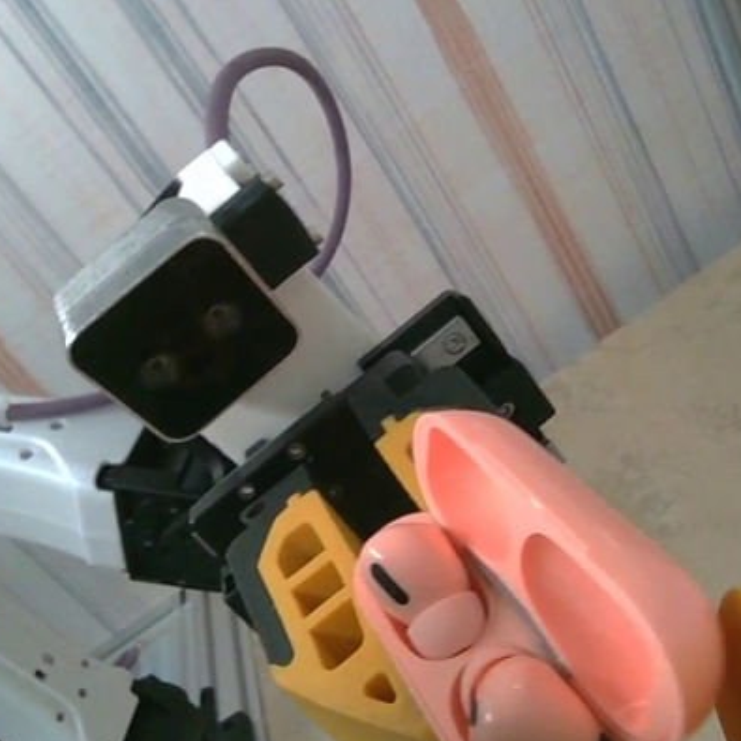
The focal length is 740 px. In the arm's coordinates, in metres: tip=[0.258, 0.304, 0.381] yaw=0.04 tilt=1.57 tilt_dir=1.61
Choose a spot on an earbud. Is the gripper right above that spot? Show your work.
Earbud: pixel (417, 573)
Going straight down, the gripper lands at: (425, 726)
Gap right in the picture ≈ 0.007 m
Gap up in the picture ≈ 0.017 m
Picture right, in the arm's axes = (cos(yaw), sin(yaw)) = (cos(0.04), sin(0.04)) = (0.999, 0.040)
Picture up, in the arm's axes = (-sin(yaw), cos(yaw)) = (-0.040, 0.999)
Move = gap right · picture right + gap up · picture up = 0.007 · (0.999, 0.040) + 0.017 · (-0.040, 0.999) = (0.006, 0.017) m
Goal = tip + move = (0.258, 0.304) + (0.006, 0.017) = (0.264, 0.321) m
Distance to move = √(0.006² + 0.017²) = 0.018 m
Lined up (within 0.02 m)? 0.018 < 0.02, so yes
